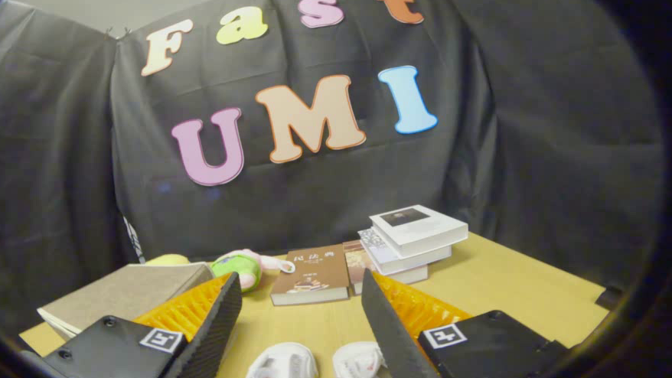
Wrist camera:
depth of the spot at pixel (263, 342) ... 14 in.
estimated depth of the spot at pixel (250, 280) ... 20 in.
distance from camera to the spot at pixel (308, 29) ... 34 in.
